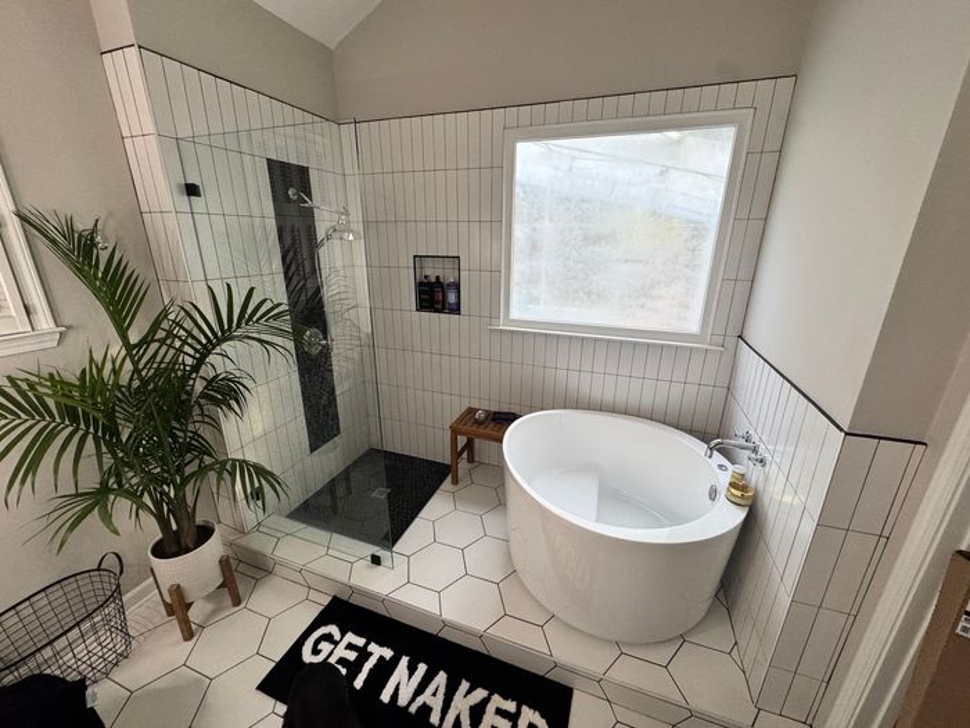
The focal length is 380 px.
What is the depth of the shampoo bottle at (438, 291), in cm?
236.9
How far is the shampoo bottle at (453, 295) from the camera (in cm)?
235.0
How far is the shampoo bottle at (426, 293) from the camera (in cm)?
240.8
